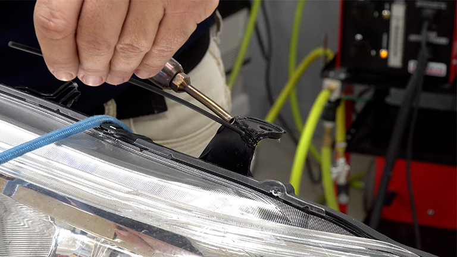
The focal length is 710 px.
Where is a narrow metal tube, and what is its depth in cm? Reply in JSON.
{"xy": [209, 103], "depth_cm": 37.8}
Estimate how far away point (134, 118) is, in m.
0.509
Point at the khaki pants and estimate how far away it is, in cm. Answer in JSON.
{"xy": [184, 118], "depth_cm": 51.6}
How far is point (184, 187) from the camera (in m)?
0.343
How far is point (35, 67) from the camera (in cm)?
46.0
